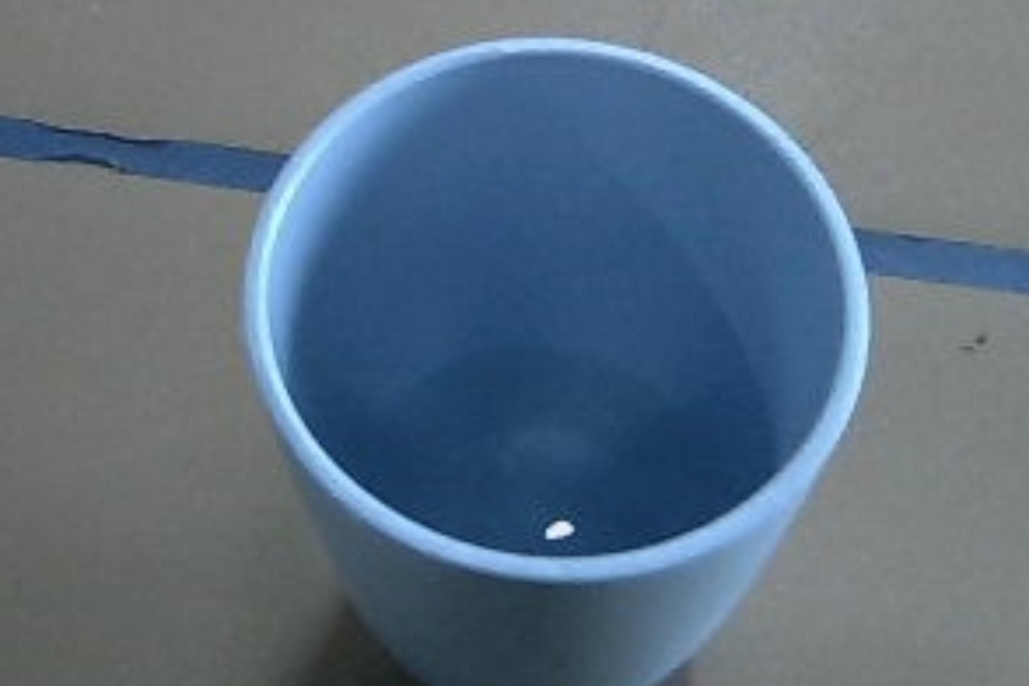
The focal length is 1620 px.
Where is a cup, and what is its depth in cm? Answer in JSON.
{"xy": [561, 292], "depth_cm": 27.0}
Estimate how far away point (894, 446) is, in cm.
30.6
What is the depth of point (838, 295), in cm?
21.0
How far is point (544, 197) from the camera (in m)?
0.252
